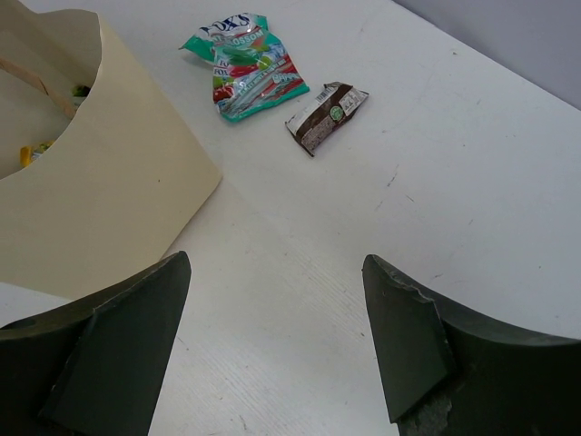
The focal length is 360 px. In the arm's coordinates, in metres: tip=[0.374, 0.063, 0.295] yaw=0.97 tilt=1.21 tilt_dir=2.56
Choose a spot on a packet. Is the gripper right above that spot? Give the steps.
Packet: at (338, 104)
Spot straight below the gripper: (300, 312)
Error right in the image ≈ 0.050 m
Error up in the image ≈ 0.254 m
Image right, in the arm's axes = (cos(yaw), sin(yaw)) = (cos(0.97), sin(0.97)) = (0.565, 0.825)
Image up, in the arm's axes = (-sin(yaw), cos(yaw)) = (-0.825, 0.565)
Move = error right × image right + error up × image up = 0.050 × (0.565, 0.825) + 0.254 × (-0.825, 0.565) = (-0.181, 0.185) m
Goal = tip + move = (0.374, 0.063) + (-0.181, 0.185) = (0.193, 0.248) m
Length of the move = √((-0.181)² + 0.185²) = 0.259 m
Lined up (within 0.02 m)? 0.259 ≥ 0.02, so no
